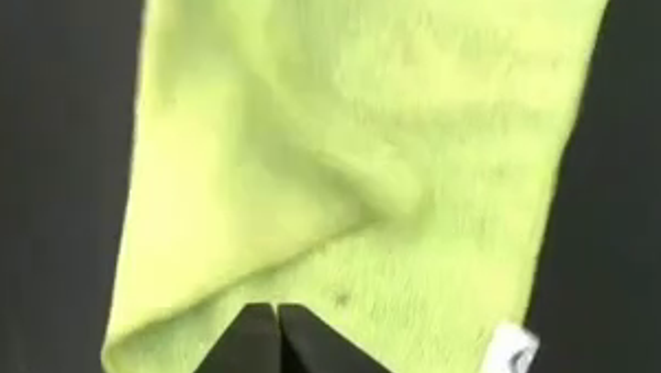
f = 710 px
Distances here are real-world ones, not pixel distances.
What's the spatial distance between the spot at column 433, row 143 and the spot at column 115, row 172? 13.1 cm
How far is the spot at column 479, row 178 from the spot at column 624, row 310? 6.8 cm
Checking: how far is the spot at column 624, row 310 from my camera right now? 25.7 cm
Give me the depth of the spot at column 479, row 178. 28.5 cm
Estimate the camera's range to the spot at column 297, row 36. 31.6 cm
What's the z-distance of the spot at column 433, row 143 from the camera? 29.3 cm
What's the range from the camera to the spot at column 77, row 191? 28.6 cm
